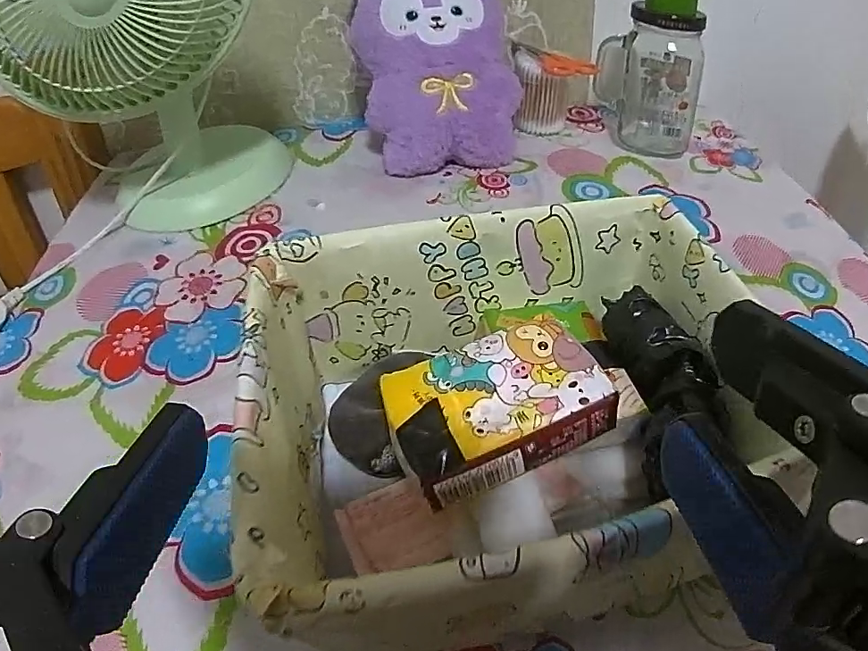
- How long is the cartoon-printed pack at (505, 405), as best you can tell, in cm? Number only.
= 7.7
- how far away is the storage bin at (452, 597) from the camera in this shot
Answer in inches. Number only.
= 4.4
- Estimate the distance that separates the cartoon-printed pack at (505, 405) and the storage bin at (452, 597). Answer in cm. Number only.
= 7.6
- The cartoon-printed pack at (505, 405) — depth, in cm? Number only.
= 17.9
